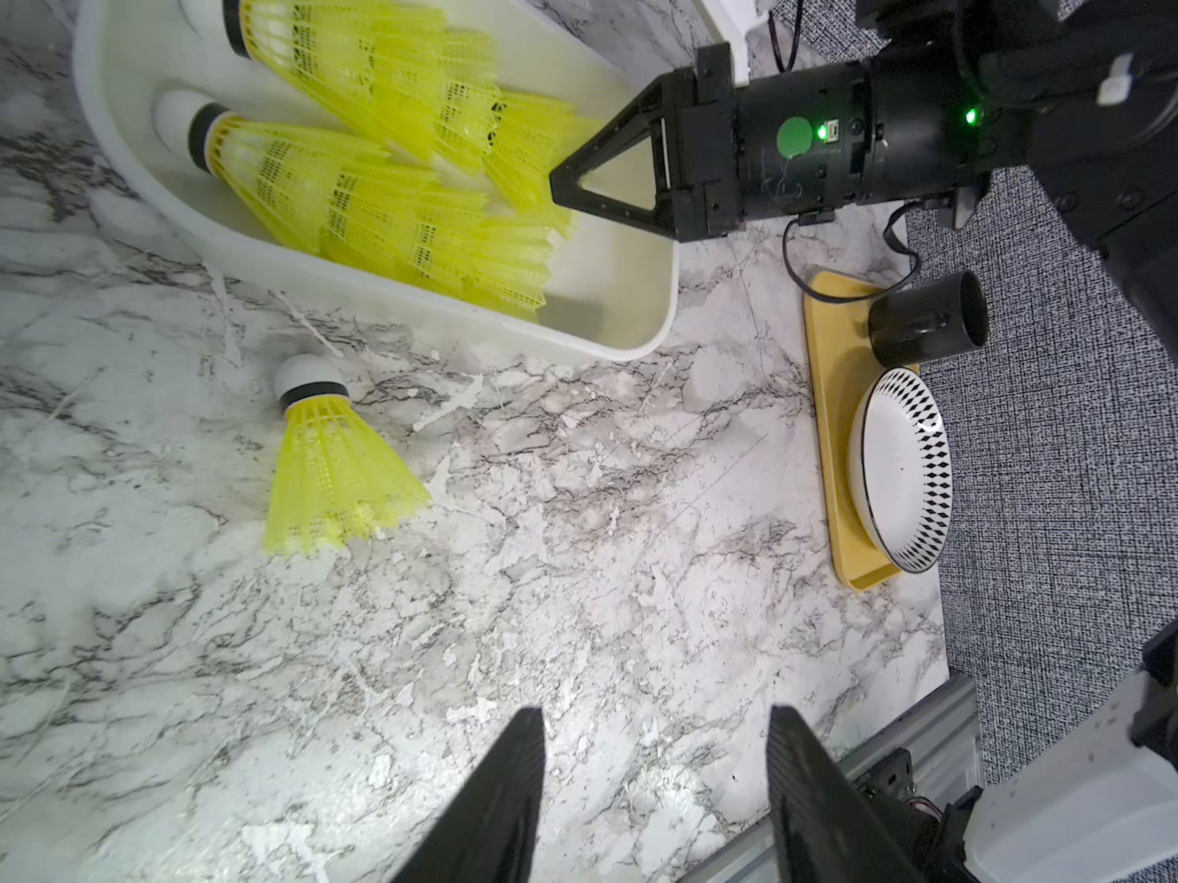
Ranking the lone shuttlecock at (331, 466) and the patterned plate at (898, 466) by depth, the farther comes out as the patterned plate.
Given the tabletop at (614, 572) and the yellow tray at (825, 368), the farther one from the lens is the yellow tray.
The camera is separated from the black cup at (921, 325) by 20.5 inches.
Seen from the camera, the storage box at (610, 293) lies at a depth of 13.2 inches.
